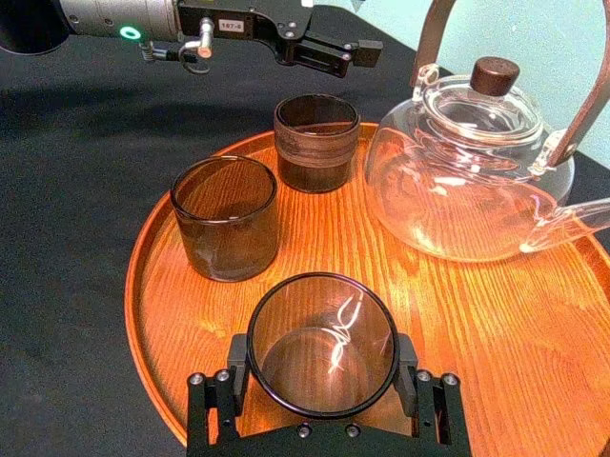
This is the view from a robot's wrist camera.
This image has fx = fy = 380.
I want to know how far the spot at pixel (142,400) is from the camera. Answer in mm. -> Approximately 202 mm.
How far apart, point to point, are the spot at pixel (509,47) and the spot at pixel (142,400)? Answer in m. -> Somewhere around 0.513 m.
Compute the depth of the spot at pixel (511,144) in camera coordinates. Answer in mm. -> About 227 mm.
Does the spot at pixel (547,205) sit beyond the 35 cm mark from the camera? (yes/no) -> No
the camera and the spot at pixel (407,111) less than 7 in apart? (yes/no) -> No
